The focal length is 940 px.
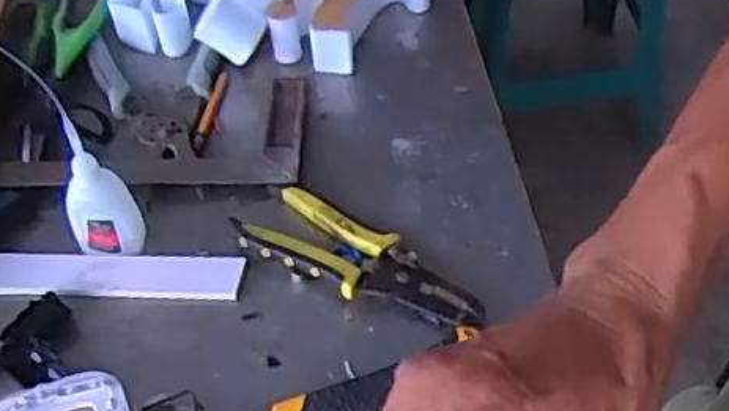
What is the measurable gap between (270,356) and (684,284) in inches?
12.19

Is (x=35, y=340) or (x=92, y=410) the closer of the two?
(x=92, y=410)

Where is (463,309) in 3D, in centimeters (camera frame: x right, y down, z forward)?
(6.0, 6.3, 57.1)

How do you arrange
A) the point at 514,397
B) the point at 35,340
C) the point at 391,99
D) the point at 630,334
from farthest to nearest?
the point at 391,99
the point at 35,340
the point at 630,334
the point at 514,397

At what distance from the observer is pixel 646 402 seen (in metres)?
0.29

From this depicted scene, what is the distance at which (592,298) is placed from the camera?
1.042 feet

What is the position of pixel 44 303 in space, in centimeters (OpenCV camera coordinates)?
(-20.1, 6.1, 59.5)

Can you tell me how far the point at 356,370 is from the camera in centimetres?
55.6

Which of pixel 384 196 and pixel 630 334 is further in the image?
pixel 384 196

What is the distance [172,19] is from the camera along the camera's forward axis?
74.1cm

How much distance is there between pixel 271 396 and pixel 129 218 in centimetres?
15.3

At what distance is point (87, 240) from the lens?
0.61 metres

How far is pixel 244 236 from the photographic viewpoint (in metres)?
0.60

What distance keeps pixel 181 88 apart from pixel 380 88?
0.15 metres

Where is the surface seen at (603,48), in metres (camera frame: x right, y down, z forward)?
(0.479, -0.315, 1.872)

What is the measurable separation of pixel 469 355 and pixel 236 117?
18.69 inches

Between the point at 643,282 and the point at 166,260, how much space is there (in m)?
0.37

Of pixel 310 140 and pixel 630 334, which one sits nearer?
pixel 630 334

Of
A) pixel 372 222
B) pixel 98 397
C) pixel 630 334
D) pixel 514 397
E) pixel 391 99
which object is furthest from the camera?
pixel 391 99

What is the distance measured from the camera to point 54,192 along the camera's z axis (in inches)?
26.02

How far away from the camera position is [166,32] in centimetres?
74.6

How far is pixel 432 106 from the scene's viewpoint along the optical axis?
704 mm

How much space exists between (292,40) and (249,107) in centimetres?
6.3
